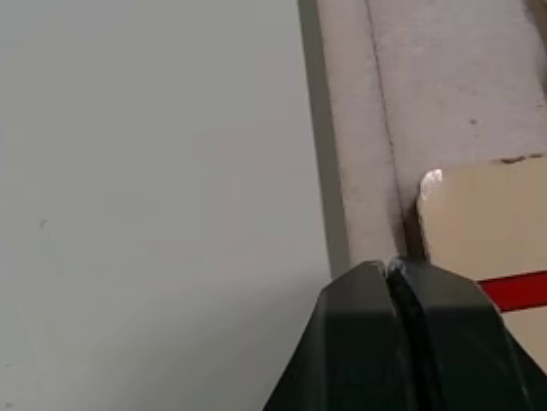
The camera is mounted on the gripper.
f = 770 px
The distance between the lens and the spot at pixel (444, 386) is seventy millimetres.
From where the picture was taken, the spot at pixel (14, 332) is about one hundred twelve millimetres away.
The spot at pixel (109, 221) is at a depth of one hundred seventeen millimetres.
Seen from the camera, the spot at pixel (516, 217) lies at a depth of one hundred seven millimetres.
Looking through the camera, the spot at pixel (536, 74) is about one hundred eighteen millimetres away.
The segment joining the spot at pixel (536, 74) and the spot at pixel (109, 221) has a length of sixty-nine millimetres.
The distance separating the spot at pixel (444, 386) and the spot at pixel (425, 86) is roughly sixty millimetres.
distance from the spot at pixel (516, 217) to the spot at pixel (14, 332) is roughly seventy-three millimetres
